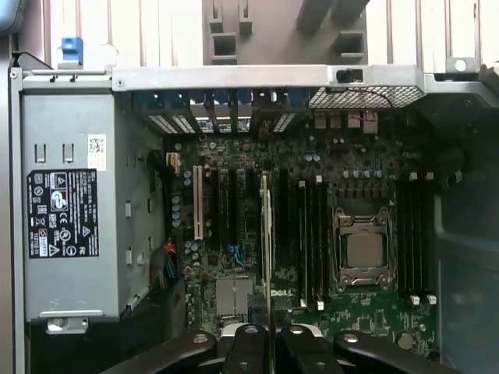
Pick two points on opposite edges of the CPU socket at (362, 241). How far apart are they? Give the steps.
Actual span ≈ 8.3 cm
Endpoints: (362, 216), (364, 284)
Span in pixels = √((364 - 362)² + (284 - 216)²) = 68 px
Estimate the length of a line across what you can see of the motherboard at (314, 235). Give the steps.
Actual span ≈ 30.9 cm
Endpoints: (170, 239), (426, 233)
Span in pixels = √((426 - 170)² + (239 - 233)²) = 256 px
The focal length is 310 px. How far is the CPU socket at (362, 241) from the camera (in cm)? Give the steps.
Depth = focal length · actual span / span in pixels = 310 · 8.3 / 68 = 37.8 cm
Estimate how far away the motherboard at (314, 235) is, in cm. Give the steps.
Depth = focal length · actual span / span in pixels = 310 · 30.9 / 256 = 37.4 cm
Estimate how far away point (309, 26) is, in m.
0.380
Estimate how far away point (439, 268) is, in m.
0.372
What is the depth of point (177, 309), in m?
0.304
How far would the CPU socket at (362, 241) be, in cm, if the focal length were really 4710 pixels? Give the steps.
Depth = focal length · actual span / span in pixels = 4710 · 8.3 / 68 = 574.9 cm
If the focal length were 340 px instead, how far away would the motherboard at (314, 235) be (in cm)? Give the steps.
Depth = focal length · actual span / span in pixels = 340 · 30.9 / 256 = 41.0 cm
